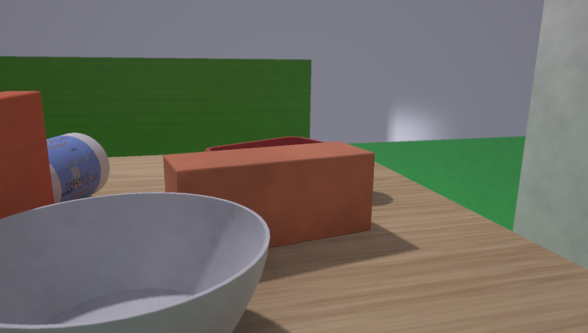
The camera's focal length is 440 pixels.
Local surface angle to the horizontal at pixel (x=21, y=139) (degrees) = 90
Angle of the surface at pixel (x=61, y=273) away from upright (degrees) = 28
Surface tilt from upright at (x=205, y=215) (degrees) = 16
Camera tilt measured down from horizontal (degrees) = 14
